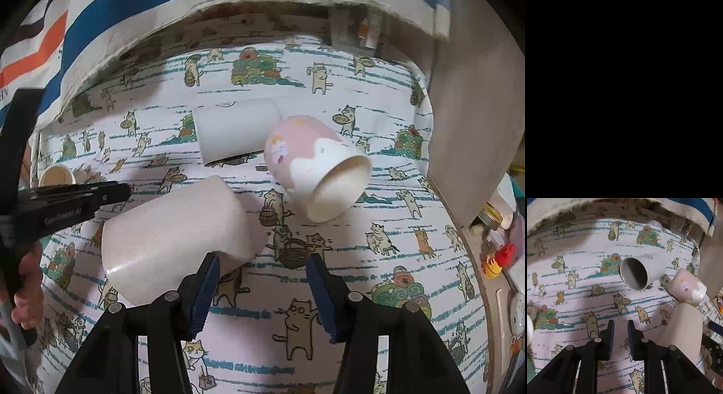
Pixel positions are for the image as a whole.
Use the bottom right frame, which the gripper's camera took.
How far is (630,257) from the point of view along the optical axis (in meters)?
0.18

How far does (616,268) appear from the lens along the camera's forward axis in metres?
0.26

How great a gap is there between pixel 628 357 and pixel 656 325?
86 mm

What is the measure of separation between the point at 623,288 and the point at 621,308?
5.9 centimetres

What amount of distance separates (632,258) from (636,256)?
0.42 inches

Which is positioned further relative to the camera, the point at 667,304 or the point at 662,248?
the point at 662,248

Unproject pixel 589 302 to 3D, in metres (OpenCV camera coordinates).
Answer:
(-0.075, 0.014, 0.185)

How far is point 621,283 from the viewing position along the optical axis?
240 mm

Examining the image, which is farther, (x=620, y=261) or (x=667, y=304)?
(x=620, y=261)

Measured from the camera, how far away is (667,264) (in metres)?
0.31

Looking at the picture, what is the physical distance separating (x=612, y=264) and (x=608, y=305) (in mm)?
126

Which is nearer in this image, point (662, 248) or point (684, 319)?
point (684, 319)

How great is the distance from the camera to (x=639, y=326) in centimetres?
16.8

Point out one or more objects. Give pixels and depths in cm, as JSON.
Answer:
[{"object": "grey cup", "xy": [639, 273], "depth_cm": 25.2}]

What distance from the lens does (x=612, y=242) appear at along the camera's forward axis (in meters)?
0.21

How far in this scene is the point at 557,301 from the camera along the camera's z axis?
0.17 meters

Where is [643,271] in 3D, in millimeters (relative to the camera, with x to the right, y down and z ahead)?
(53, -70, 255)

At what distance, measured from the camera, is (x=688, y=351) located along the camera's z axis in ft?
0.26
